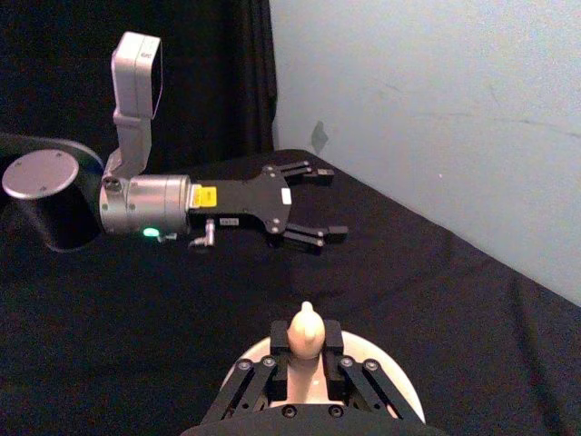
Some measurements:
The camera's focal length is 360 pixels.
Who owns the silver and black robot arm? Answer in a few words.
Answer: Can't tell from the photo.
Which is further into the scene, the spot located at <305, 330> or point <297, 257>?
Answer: Point <297, 257> is further away.
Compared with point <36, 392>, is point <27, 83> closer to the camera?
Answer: no
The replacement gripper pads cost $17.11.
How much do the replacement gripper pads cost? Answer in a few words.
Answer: They cost $17.11.
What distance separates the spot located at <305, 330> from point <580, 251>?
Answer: 0.391 metres or so.
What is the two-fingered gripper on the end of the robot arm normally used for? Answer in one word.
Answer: Grasping
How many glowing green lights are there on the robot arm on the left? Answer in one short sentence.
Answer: There is one glowing green light.
